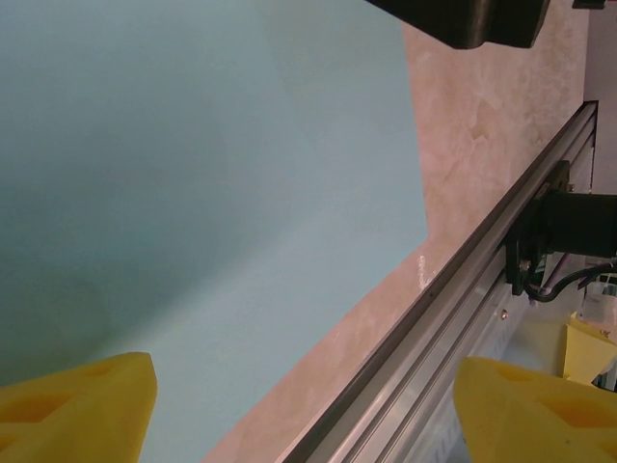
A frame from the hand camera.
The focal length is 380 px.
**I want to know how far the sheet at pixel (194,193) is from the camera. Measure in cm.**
11.5 centimeters, roughly.

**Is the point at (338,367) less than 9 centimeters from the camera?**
No

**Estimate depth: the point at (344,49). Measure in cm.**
Roughly 15.4 centimeters.

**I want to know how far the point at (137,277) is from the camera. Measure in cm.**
I'd say 10.6 centimeters.

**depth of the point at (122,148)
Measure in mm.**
Depth: 99 millimeters.

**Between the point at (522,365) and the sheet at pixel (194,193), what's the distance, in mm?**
Around 464 millimeters.

